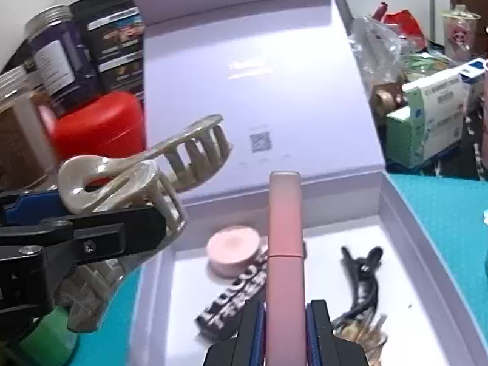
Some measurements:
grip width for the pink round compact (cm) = 5.3
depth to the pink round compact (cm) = 33.4
